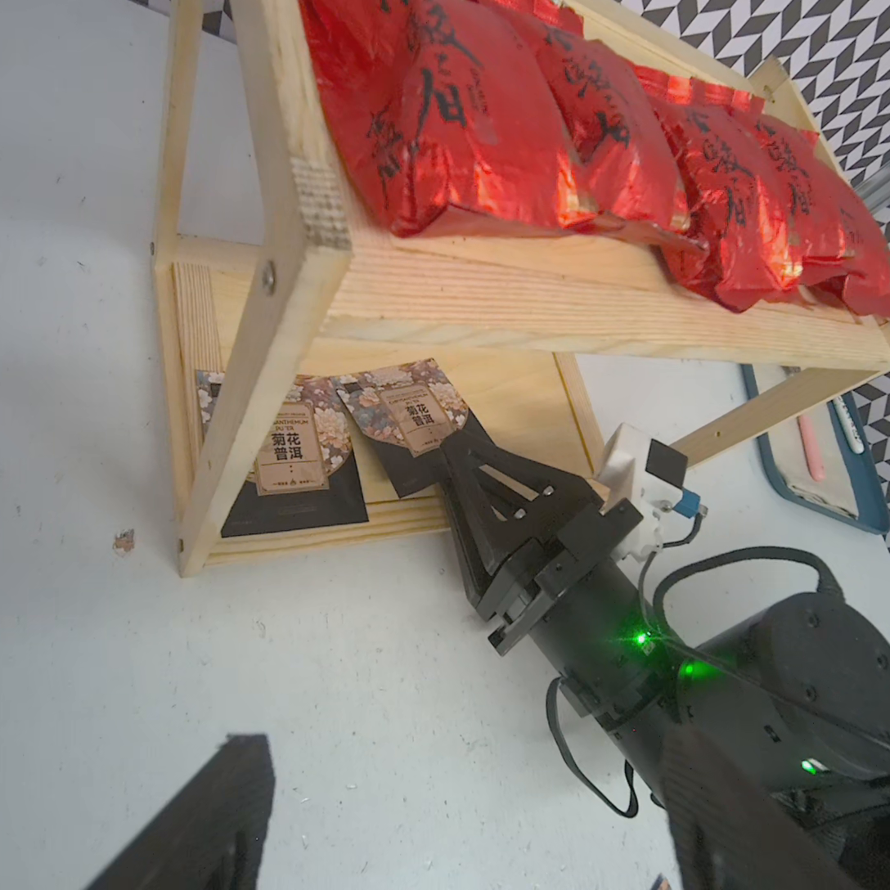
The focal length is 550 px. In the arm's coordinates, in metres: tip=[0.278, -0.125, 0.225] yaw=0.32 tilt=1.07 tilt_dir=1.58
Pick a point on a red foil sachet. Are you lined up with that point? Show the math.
Red foil sachet: at (447, 131)
Spot straight below the gripper: (219, 763)
Gap right in the image ≈ -0.016 m (measured in the arm's xy plane; from this camera angle, the point appears right of the landing spot)
Gap up in the image ≈ 0.107 m
Image right, in the arm's axes = (cos(yaw), sin(yaw)) = (cos(0.32), sin(0.32)) = (0.949, 0.315)
Image up, in the arm's axes = (-sin(yaw), cos(yaw)) = (-0.315, 0.949)
Move = gap right × image right + gap up × image up = -0.016 × (0.949, 0.315) + 0.107 × (-0.315, 0.949) = (-0.049, 0.097) m
Target = tip + move = (0.278, -0.125) + (-0.049, 0.097) = (0.229, -0.028) m
Distance to move = √((-0.049)² + 0.097²) = 0.109 m
Lined up (within 0.02 m)? 0.109 ≥ 0.02, so no
